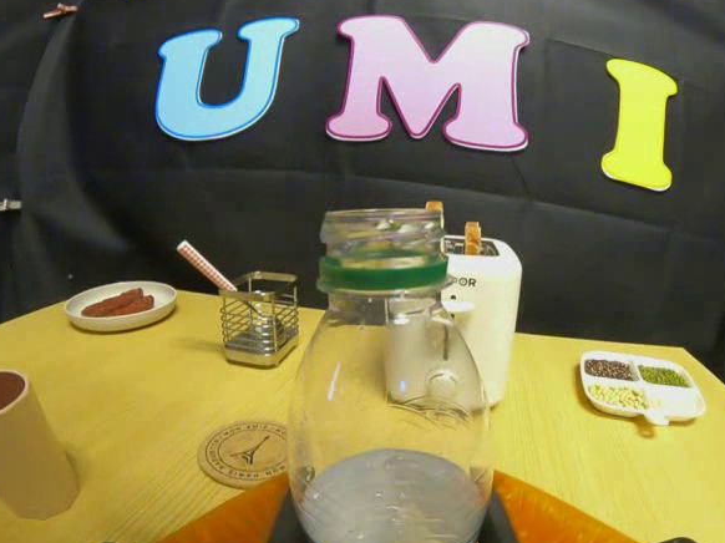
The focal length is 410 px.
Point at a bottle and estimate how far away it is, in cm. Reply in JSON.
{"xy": [388, 407], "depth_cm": 9.0}
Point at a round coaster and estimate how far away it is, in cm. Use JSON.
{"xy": [238, 455], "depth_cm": 25.9}
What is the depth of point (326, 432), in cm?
9.3
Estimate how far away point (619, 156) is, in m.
0.595
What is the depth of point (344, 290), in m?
0.090
